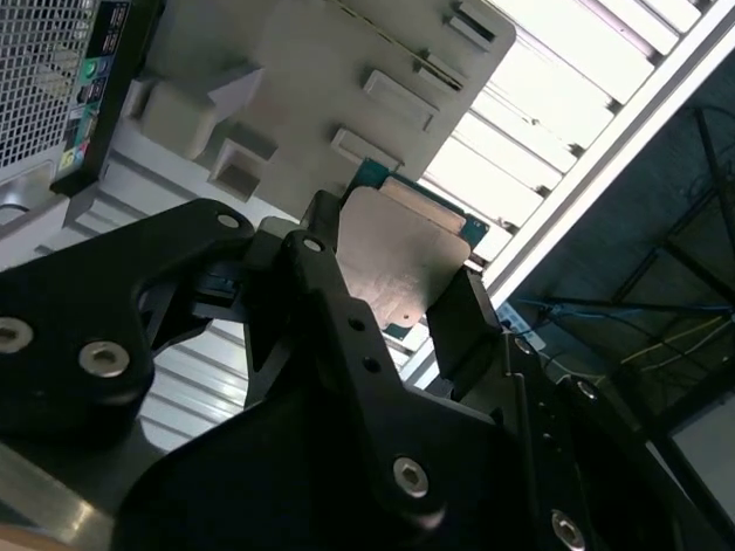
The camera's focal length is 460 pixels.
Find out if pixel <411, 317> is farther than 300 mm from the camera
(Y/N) N
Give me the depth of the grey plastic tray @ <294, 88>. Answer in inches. The grey plastic tray @ <294, 88> sits 13.2 in from the camera.
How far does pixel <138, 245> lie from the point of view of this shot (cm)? From the lens, pixel <138, 245> is about 8.3 cm away.
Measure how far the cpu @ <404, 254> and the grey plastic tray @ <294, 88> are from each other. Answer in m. The actual distance between the cpu @ <404, 254> and the grey plastic tray @ <294, 88> is close to 0.240 m.
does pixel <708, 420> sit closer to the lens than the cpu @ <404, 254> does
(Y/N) N
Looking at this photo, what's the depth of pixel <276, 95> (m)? The camera sees pixel <276, 95> at a depth of 0.338 m.
